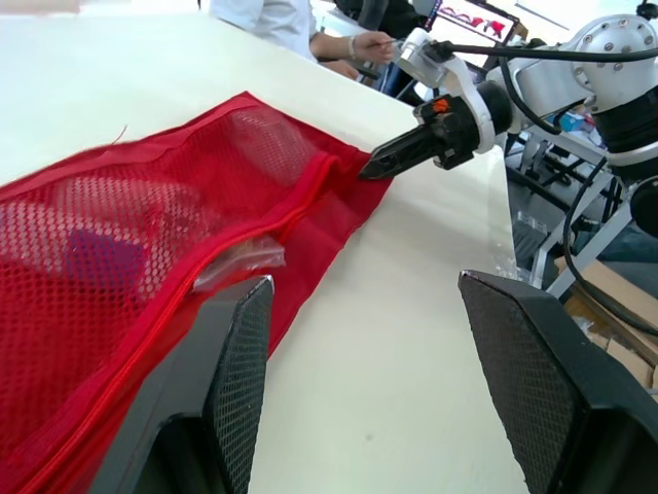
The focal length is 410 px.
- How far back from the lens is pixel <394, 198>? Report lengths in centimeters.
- Depth: 38 centimeters.
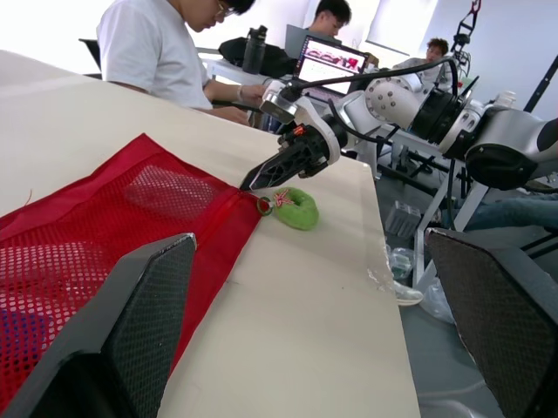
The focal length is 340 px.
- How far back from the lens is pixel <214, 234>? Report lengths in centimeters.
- Depth: 30 centimeters.
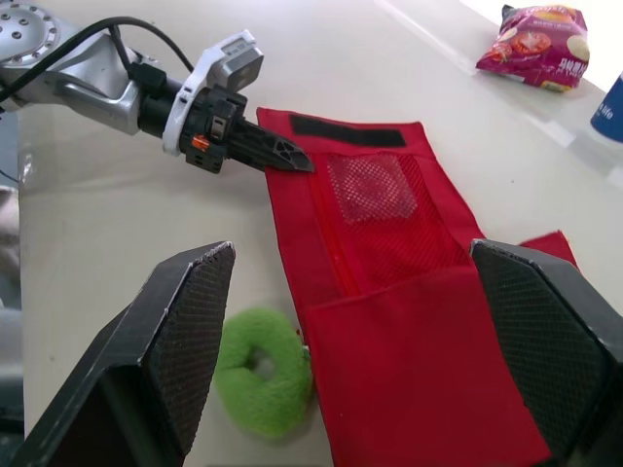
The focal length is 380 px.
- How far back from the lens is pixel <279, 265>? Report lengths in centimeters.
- Depth: 28 centimeters.
